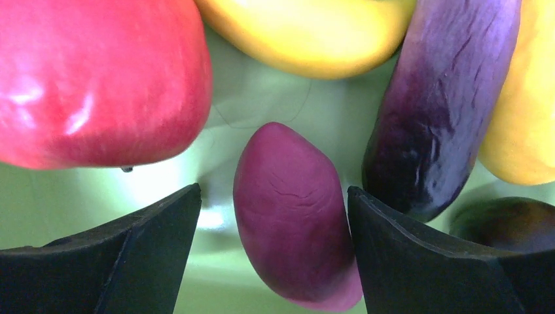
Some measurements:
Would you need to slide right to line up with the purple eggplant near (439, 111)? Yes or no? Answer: Yes
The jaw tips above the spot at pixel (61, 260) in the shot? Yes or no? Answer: Yes.
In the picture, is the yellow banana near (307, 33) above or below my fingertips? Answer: The yellow banana near (307, 33) appears above the fingertips in the picture.
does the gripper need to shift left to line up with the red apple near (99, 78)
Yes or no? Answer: Yes
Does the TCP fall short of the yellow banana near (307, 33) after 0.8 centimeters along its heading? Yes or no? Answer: Yes
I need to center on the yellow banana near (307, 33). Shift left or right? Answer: It's right for the yellow banana near (307, 33).
